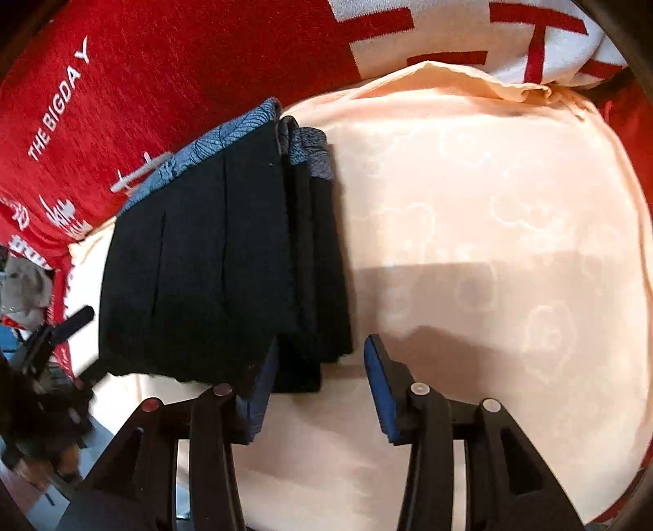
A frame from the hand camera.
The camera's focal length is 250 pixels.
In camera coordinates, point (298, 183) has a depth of 148 millimeters.
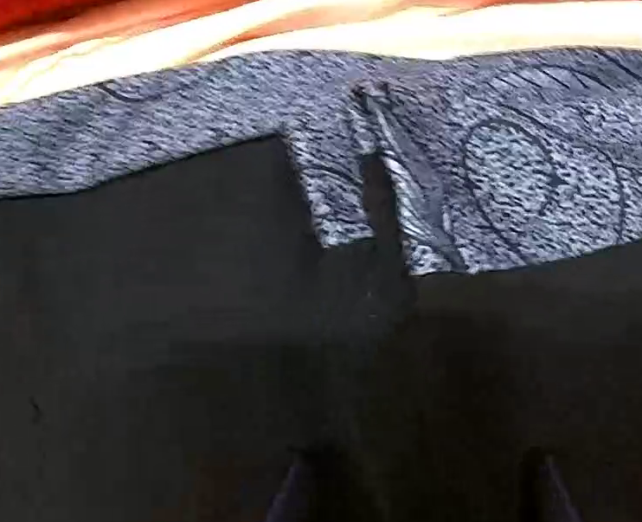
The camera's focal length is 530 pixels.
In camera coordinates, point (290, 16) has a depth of 183 millimeters.
